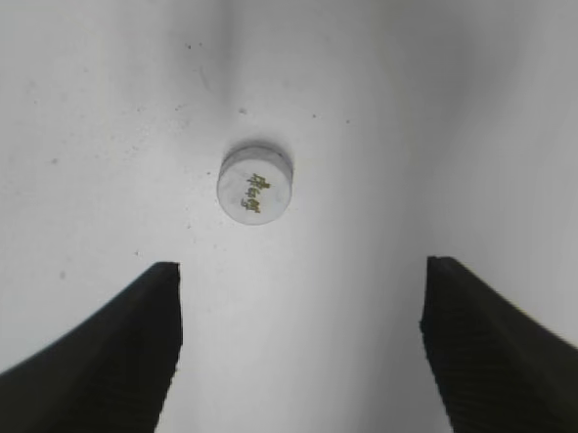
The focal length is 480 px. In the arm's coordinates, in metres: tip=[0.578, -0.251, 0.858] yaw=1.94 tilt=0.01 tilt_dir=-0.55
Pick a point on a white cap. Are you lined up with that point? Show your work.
White cap: pixel (254, 186)
Where the gripper would land: (303, 176)
Offset right in the image ≈ -0.018 m
Offset up in the image ≈ 0.001 m
Image right, in the arm's axes = (cos(yaw), sin(yaw)) = (cos(1.94), sin(1.94)) = (-0.361, 0.933)
Image up, in the arm's axes = (-sin(yaw), cos(yaw)) = (-0.933, -0.361)
Move = offset right × image right + offset up × image up = -0.018 × (-0.361, 0.933) + 0.001 × (-0.933, -0.361) = (0.006, -0.017) m
Goal = tip + move = (0.578, -0.251) + (0.006, -0.017) = (0.584, -0.268) m
Length of the move = √(0.006² + (-0.017)²) = 0.018 m
Lined up (within 0.02 m)? 0.018 < 0.02, so yes
